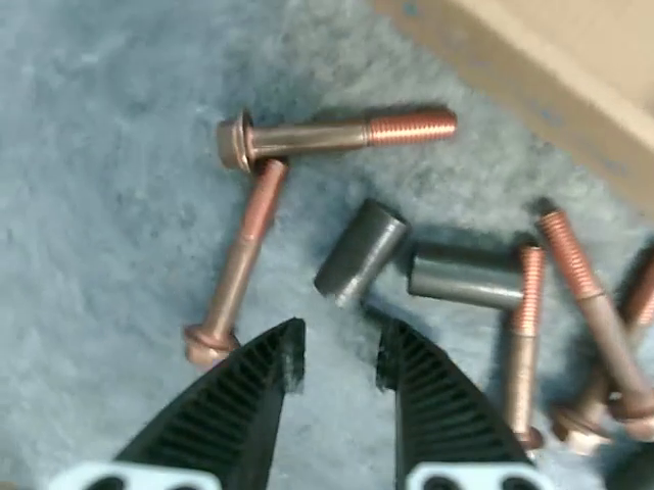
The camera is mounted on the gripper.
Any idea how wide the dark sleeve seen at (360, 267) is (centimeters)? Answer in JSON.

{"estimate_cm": 1.7}

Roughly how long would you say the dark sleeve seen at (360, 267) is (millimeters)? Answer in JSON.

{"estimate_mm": 32}

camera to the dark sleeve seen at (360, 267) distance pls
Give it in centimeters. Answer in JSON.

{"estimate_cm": 14.4}

